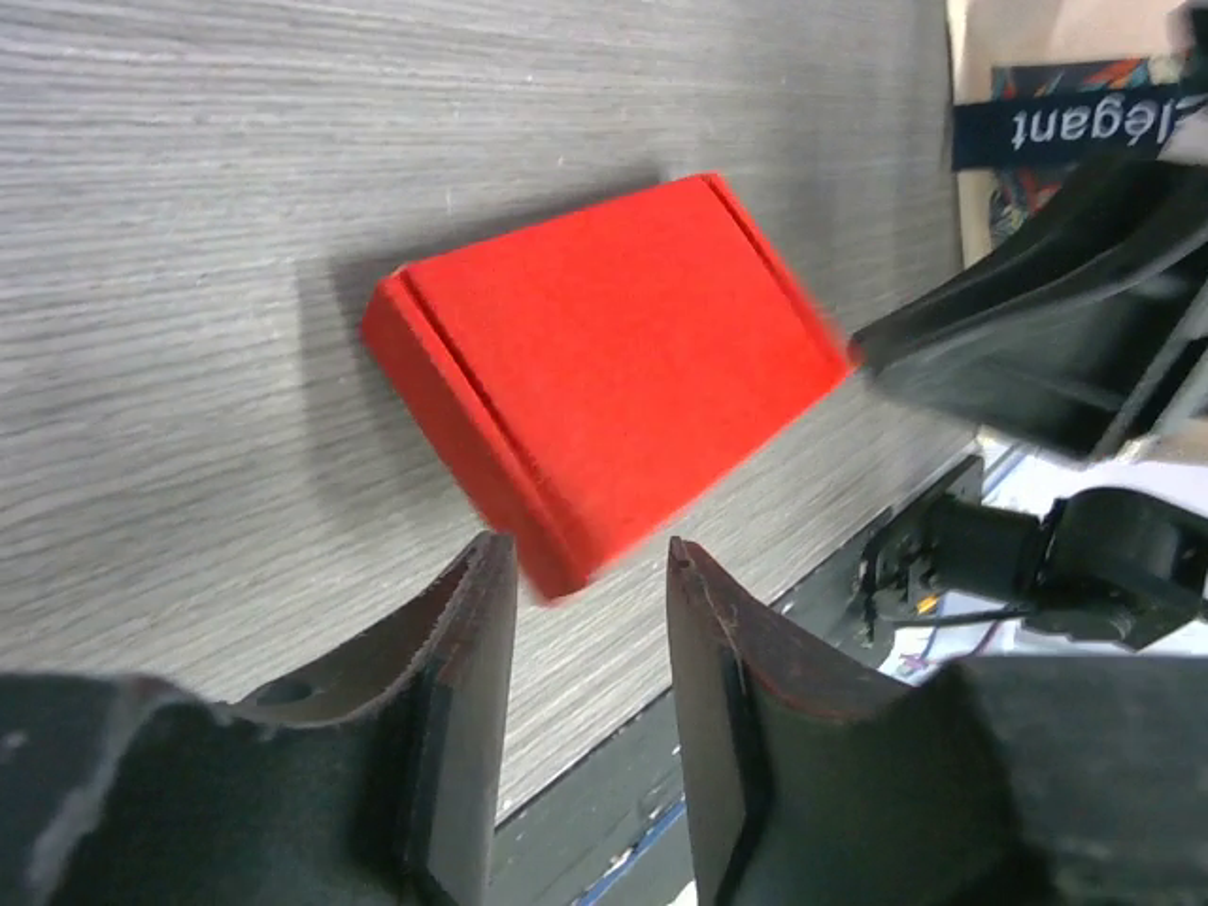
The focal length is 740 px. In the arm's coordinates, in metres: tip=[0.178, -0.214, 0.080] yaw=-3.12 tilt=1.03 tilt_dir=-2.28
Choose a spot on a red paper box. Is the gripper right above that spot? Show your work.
Red paper box: pixel (593, 359)
Where the gripper would land: (491, 521)
Gap right in the image ≈ 0.031 m
Gap up in the image ≈ 0.035 m
Image right, in the arm's axes = (cos(yaw), sin(yaw)) = (cos(-3.12), sin(-3.12)) = (-1.000, -0.022)
Image up, in the arm's axes = (-sin(yaw), cos(yaw)) = (0.022, -1.000)
Move = gap right · image right + gap up · image up = 0.031 · (-1.000, -0.022) + 0.035 · (0.022, -1.000) = (-0.030, -0.036) m
Target = tip + move = (0.178, -0.214) + (-0.030, -0.036) = (0.148, -0.250) m
Length of the move = √((-0.030)² + (-0.036)²) = 0.047 m
Lined up (within 0.02 m)? 0.047 ≥ 0.02, so no
